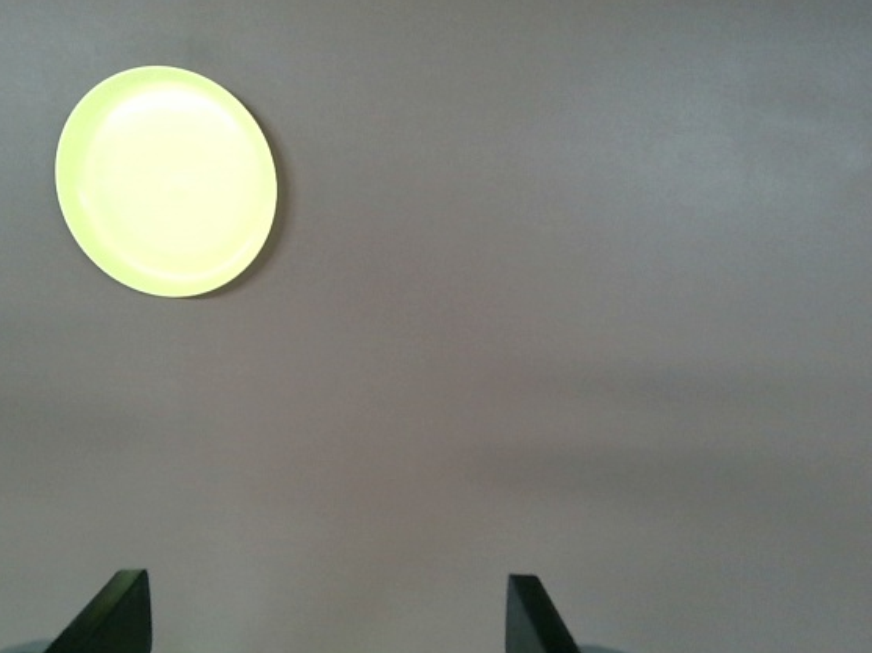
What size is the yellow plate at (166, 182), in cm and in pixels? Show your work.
True size ≈ 18.6 cm
Edges: (83, 98), (250, 266)
Size in the image = √((250 − 83)² + (266 − 98)²) = 237 px
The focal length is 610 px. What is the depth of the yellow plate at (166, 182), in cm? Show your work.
Depth = focal length × true size ÷ size in the image = 610 × 18.6 ÷ 237 = 47.9 cm
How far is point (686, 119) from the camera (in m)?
0.496
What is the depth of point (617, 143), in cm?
50.2
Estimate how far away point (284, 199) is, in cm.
51.8
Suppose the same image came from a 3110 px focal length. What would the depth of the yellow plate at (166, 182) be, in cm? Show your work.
Depth = focal length × true size ÷ size in the image = 3110 × 18.6 ÷ 237 = 244.1 cm
